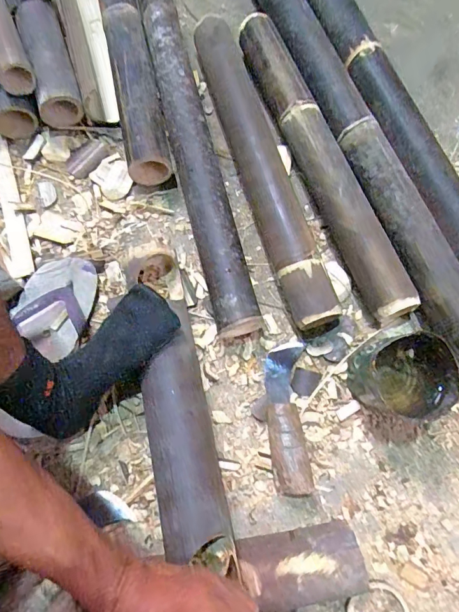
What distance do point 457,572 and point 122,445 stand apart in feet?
1.49

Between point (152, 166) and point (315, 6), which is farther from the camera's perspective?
point (315, 6)

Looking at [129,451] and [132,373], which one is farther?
[129,451]

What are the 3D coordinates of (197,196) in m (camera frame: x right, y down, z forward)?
(-0.048, -0.167, 0.621)

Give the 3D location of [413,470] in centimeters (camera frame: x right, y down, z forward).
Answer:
(24.5, 21.8, 54.3)

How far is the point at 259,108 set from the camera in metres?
0.65

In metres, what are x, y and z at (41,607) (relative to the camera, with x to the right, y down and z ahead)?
(-0.232, 0.372, 0.504)

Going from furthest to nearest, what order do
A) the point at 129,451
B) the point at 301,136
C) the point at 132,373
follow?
the point at 301,136, the point at 129,451, the point at 132,373

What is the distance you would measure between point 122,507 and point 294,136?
0.59 meters

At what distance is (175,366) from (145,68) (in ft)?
1.60

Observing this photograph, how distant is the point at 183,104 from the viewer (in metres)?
0.64

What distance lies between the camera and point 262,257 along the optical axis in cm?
62.4

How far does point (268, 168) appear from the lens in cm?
62.5

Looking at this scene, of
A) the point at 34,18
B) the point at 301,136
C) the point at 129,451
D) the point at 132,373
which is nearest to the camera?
the point at 132,373

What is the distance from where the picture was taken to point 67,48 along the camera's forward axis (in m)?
0.82

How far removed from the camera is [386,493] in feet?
1.75

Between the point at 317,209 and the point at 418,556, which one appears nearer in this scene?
the point at 418,556

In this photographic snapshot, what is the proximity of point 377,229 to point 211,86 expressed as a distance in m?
0.39

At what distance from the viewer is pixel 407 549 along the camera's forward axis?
51.4cm

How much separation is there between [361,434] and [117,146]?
1.917 ft

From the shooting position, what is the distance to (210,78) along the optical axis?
2.368 ft

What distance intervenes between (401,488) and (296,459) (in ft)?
0.50

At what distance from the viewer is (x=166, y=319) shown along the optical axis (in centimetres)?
49.2
